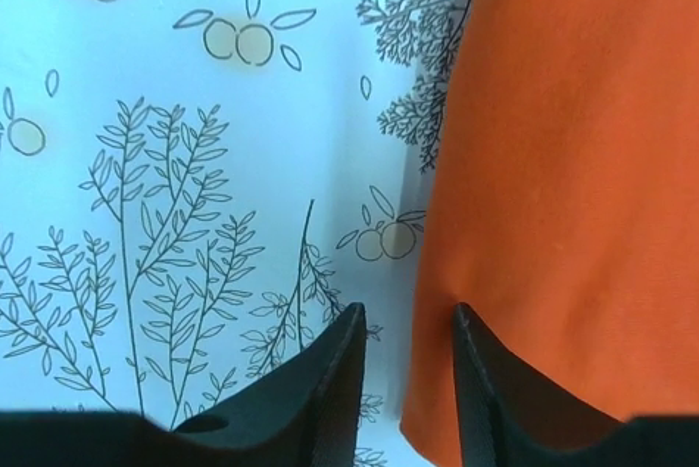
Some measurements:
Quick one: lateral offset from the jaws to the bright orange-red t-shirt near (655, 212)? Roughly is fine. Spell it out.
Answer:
Right seven centimetres.
